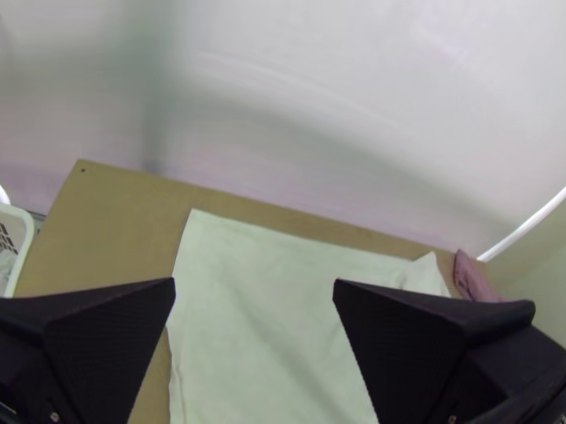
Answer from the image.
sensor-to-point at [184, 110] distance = 41.4 centimetres
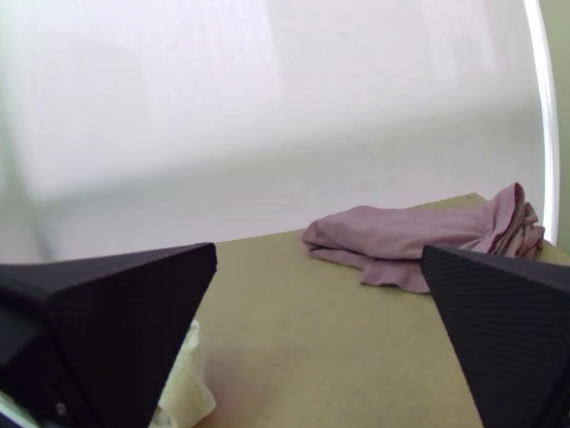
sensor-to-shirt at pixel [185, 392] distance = 20.1 centimetres
